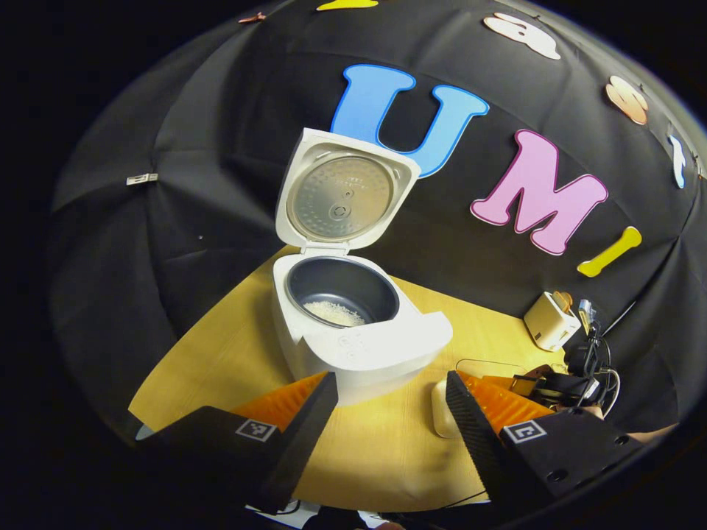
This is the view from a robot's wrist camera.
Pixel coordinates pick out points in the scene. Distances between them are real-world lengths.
need distance the point at (391, 294) to the point at (331, 278)
Use a full sentence.
The actual distance between the point at (391, 294) and the point at (331, 278) is close to 0.142 metres.
need distance the point at (482, 110) to the point at (461, 224)
Use a full sentence.
The actual distance between the point at (482, 110) and the point at (461, 224) is close to 0.341 metres.
need distance the point at (252, 129) to the point at (503, 170)
Use a full sentence.
The actual distance between the point at (252, 129) and the point at (503, 170) is close to 0.649 metres.
Does the point at (461, 224) lie farther from the camera than the point at (391, 294)? (Y/N)
Y.
Is the gap between the camera and the point at (503, 170) smaller than 1 metre? (Y/N)
Y.
What's the range from the camera to the point at (252, 129)? Use a full sentence.
The estimated depth of the point at (252, 129) from the camera is 0.498 metres.
How far does the point at (347, 279) lie from the point of view of this shot? Use a full sentence.
The distance from the camera to the point at (347, 279) is 0.512 metres.
In this picture, how far from the camera is the point at (331, 278)? Use a full sentence.
The image puts the point at (331, 278) at a depth of 0.507 metres.
